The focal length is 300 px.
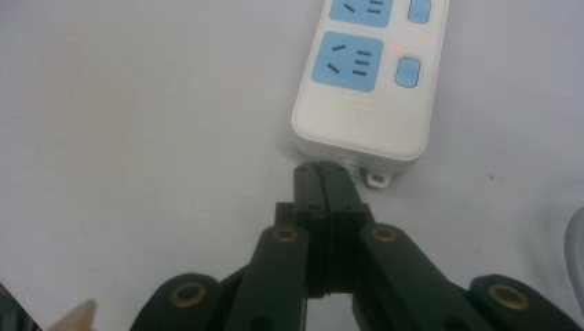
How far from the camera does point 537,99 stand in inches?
7.06

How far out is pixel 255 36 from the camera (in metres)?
0.207

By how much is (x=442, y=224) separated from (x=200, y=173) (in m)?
0.142

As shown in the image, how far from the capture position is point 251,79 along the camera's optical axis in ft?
0.650

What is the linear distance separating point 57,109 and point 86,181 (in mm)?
60

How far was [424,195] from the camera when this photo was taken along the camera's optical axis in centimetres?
16.8

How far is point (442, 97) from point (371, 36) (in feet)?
0.196

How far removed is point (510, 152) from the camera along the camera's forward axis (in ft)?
0.563

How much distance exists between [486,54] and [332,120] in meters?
0.120

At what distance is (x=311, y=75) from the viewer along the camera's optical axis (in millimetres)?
163

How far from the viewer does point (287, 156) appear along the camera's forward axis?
0.182 m

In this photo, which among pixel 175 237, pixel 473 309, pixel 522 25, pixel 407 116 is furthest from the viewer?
pixel 522 25

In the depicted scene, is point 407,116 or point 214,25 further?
point 214,25

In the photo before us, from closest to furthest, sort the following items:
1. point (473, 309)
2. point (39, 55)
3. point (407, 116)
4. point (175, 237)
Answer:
point (473, 309) → point (407, 116) → point (175, 237) → point (39, 55)

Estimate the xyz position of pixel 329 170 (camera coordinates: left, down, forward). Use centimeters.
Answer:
(-1.5, 0.2, 11.9)

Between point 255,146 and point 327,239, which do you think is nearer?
point 327,239

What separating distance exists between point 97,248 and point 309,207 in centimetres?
15.3

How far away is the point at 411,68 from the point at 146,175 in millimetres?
166

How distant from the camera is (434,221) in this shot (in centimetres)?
16.4

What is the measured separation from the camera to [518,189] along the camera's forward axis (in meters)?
0.166

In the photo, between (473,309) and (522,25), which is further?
(522,25)

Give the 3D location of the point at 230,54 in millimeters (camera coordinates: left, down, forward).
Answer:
(42, -76, 205)

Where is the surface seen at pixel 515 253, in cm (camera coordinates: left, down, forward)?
(-11.8, 4.6, 15.7)
